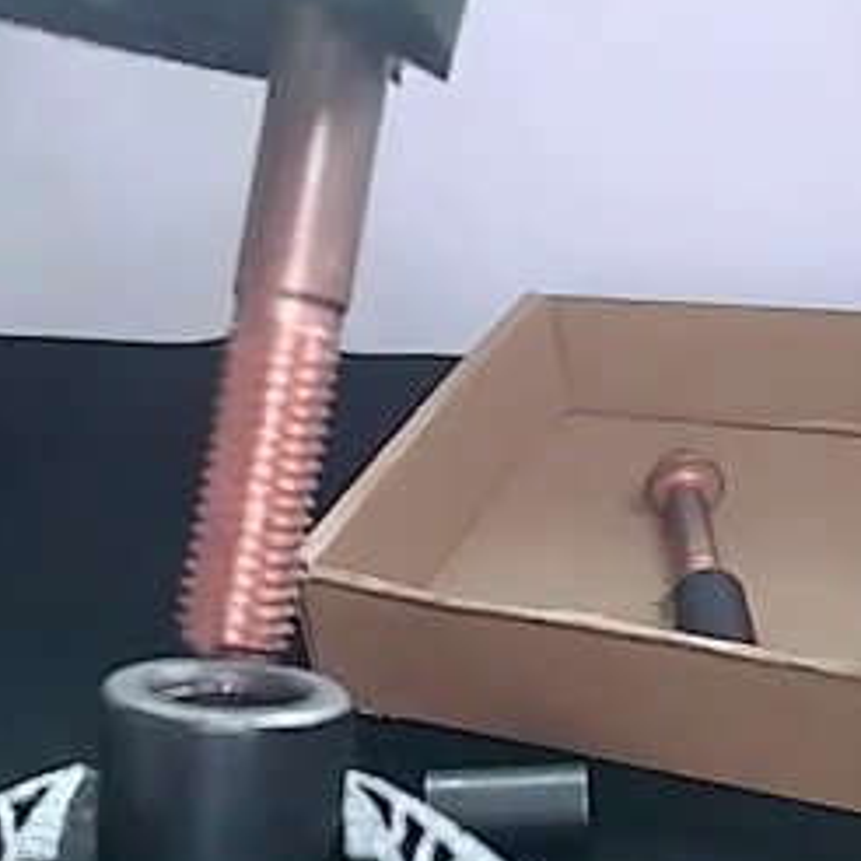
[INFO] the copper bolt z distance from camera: 0.119 m
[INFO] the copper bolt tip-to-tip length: 0.047 m
